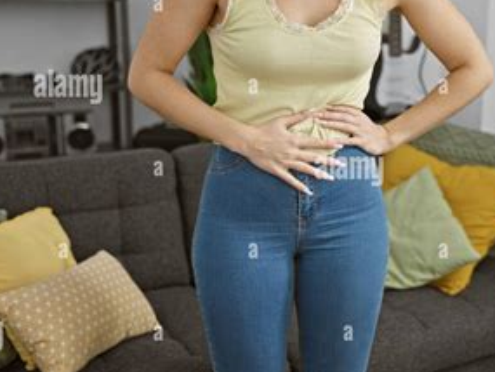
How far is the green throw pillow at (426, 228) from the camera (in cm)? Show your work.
Endpoints: (386, 190), (438, 280)
True size: about 27.7 cm
Size in pixels = sqrt((438 - 386)^2 + (280 - 190)^2) = 104 px
Focal length: about 790 px
Distance from the camera = focal length * true size / size in pixels = 790 * 27.7 / 104 = 210.4 cm
